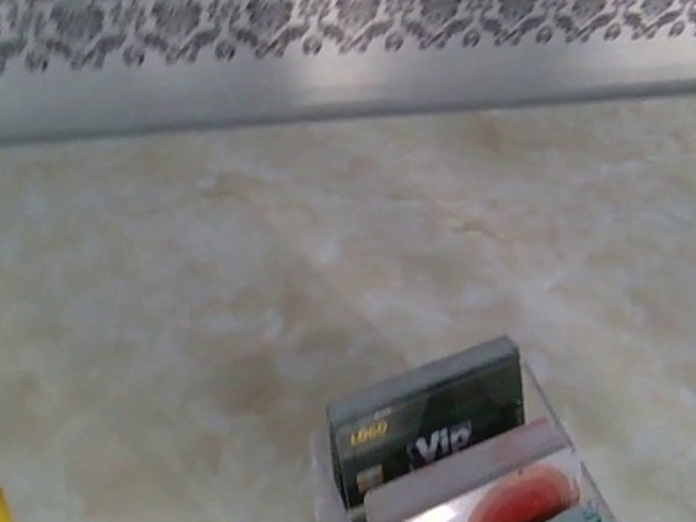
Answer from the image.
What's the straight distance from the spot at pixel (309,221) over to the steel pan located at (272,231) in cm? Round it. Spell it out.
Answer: No steel pan in view.
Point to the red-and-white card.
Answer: (480,519)
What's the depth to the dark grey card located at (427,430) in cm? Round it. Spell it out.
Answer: Twenty-eight centimetres.
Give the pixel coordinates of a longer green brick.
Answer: Not in this picture.
